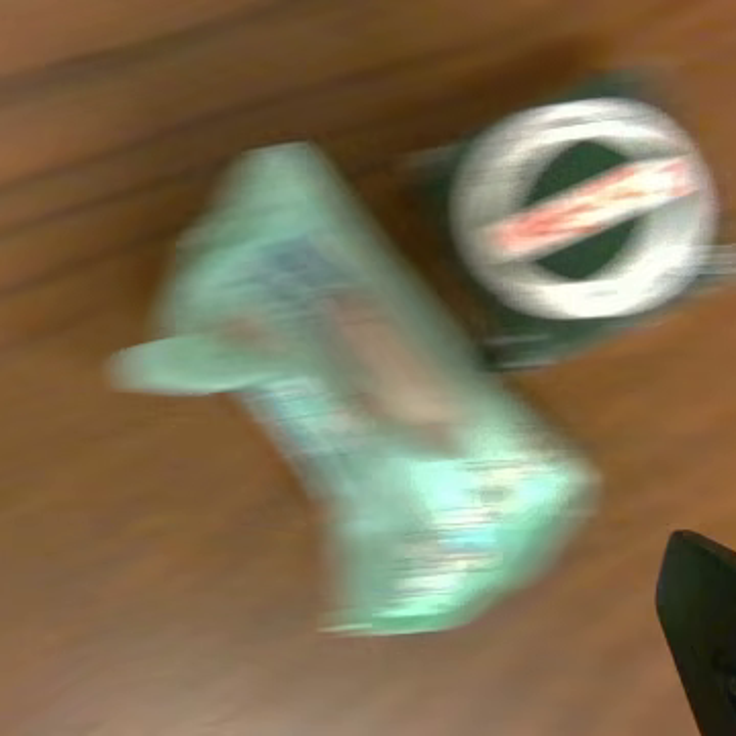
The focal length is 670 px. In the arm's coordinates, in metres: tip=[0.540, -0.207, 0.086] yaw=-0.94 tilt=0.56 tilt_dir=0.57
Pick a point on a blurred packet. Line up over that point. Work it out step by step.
Blurred packet: pixel (356, 428)
Where the gripper would land: (289, 533)
Gap right in the image ~ 0.016 m
Gap up in the image ~ 0.028 m
Image right, in the arm's axes = (cos(yaw), sin(yaw)) = (cos(-0.94), sin(-0.94)) = (0.590, -0.808)
Image up, in the arm's axes = (-sin(yaw), cos(yaw)) = (0.808, 0.590)
Move = gap right * image right + gap up * image up = 0.016 * (0.590, -0.808) + 0.028 * (0.808, 0.590) = (0.032, 0.004) m
Target = tip + move = (0.540, -0.207) + (0.032, 0.004) = (0.572, -0.203) m
Length of the move = sqrt(0.032**2 + 0.004**2) = 0.032 m
Lined up before moving (within 0.02 m)? 0.032 >= 0.02, so no
